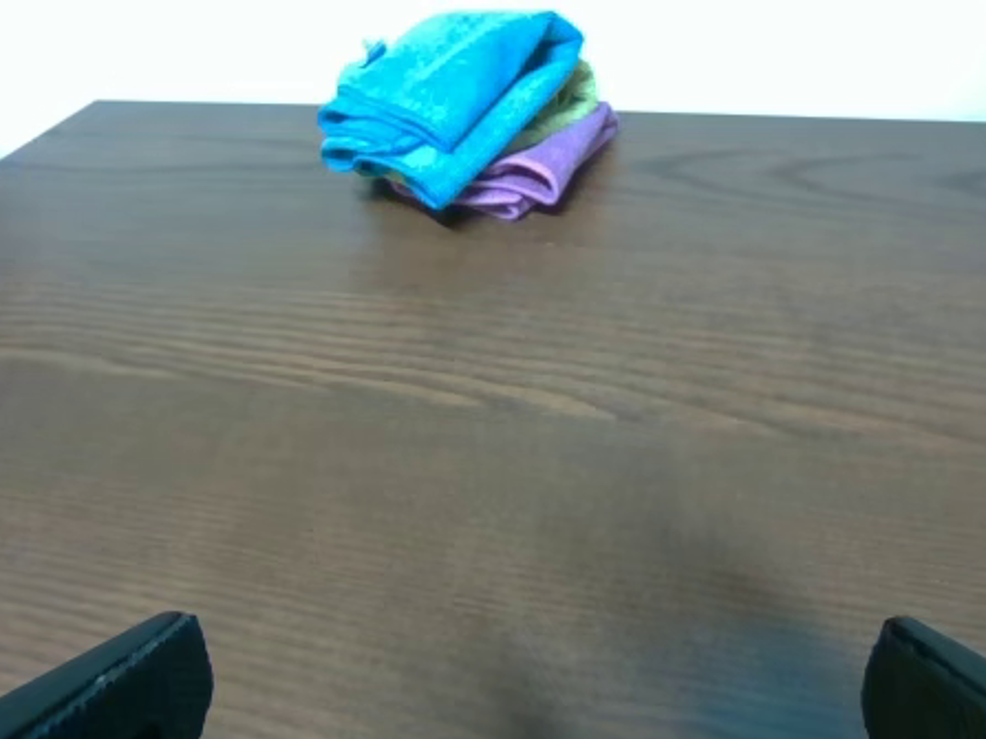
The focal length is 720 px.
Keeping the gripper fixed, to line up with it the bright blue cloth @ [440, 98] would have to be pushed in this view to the right.
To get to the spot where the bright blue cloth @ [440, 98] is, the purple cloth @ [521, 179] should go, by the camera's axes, 5 cm to the left, 3 cm up and 4 cm back.
